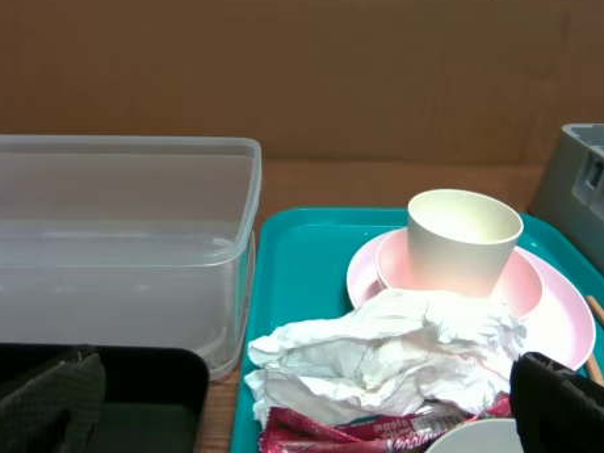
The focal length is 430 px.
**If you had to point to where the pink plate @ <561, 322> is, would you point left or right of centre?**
right

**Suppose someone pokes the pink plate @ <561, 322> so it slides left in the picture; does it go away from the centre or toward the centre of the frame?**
toward the centre

